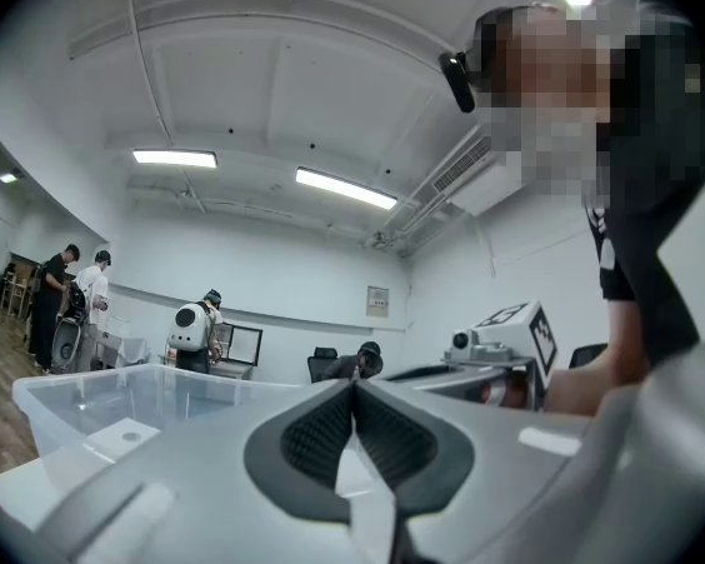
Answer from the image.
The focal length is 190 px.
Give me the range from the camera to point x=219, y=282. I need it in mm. Point x=219, y=282 sits about 2531 millimeters away.
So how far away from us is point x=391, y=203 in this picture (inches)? Depth: 83.2 inches.
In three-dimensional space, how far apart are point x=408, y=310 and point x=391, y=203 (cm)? They're about 206.8 centimeters apart.
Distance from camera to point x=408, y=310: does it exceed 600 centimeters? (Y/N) N
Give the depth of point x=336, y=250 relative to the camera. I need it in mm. 3307 millimeters, roughly.
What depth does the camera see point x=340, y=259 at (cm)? 329.0 centimeters or so.
